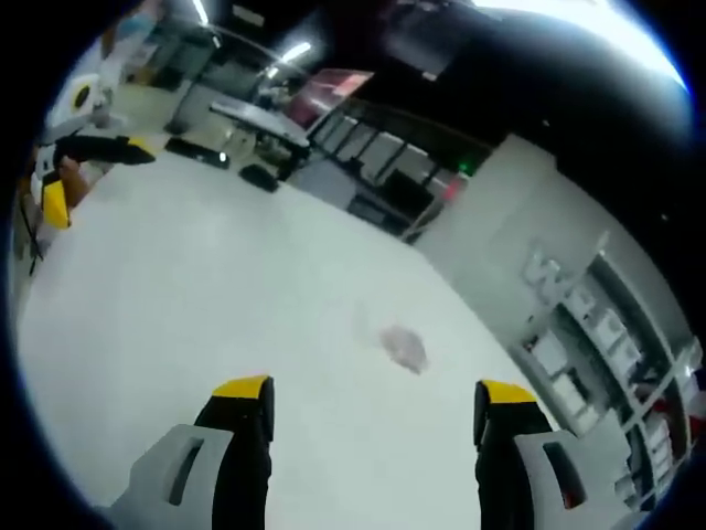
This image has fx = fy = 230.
[request] Estimate how far the point at (324, 322) lies from the point at (239, 283) in the physical scene.
[reply] Around 112 mm.
[request] nearer the camera? the point at (445, 352) or the point at (276, 97)
[reply] Pretty sure it's the point at (445, 352).
[request] What distance is there between the point at (214, 155) and the point at (445, 352)?
[reply] About 656 mm, straight-line.
[request] How distant is the point at (514, 314) from the point at (276, 97)?
[reply] They're about 4755 mm apart.
[request] the point at (514, 314) further from lens than the point at (346, 119)
[reply] No
[request] Need to know how much deeper the point at (214, 155) is than the point at (239, 283).
[reply] The point at (214, 155) sits 163 mm further back.
[request] From the camera's point of view, is the point at (324, 322) more than 200 mm away?
[reply] Yes
